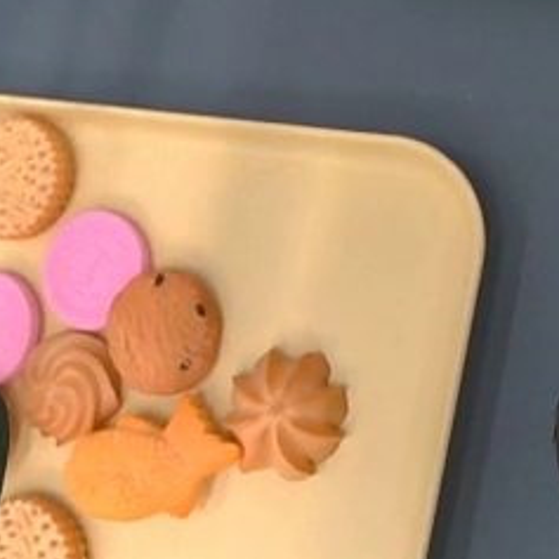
<question>If the robot picked up the orange fish-shaped cookie seen at (130, 472), would it need to carry it left or right to reach the tan cookie seen at (22, 166)?</question>
<answer>left</answer>
<question>which direction does the tan cookie seen at (22, 166) need to be dragged to reach the brown round cookie seen at (163, 333), right or left?</question>
<answer>right</answer>
<question>Is the tan cookie seen at (22, 166) located up or down from the orange fish-shaped cookie seen at (130, 472), as seen in the picture?</question>
<answer>up</answer>
<question>If you start at the tan cookie seen at (22, 166) and move toward the brown round cookie seen at (163, 333) in the picture, do you go down or up?</question>
<answer>down</answer>
<question>The gripper's maximum opening is 3 cm. Is the brown round cookie seen at (163, 333) narrow enough to go between the fingers? Reply YES or NO.</question>
<answer>NO</answer>
